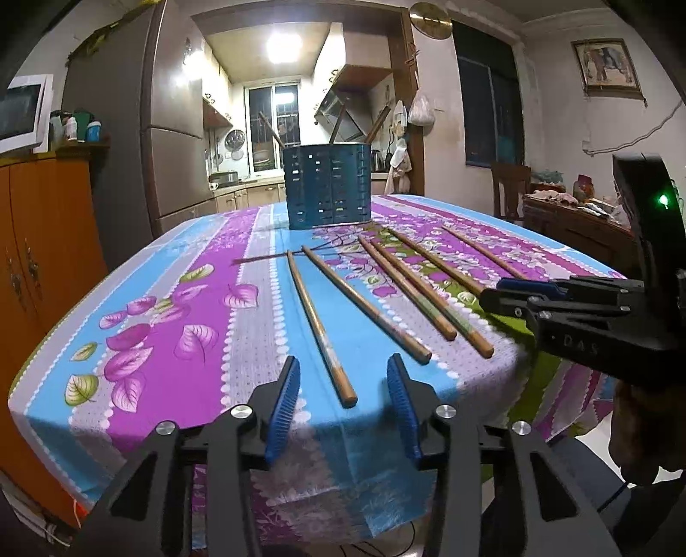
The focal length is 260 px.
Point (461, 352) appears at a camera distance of 139 millimetres.
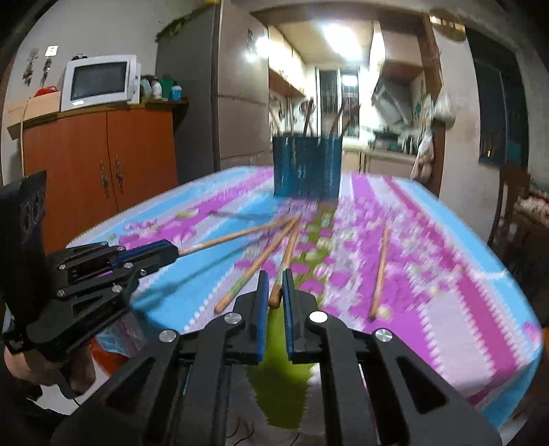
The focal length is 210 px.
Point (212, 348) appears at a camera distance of 60 millimetres.
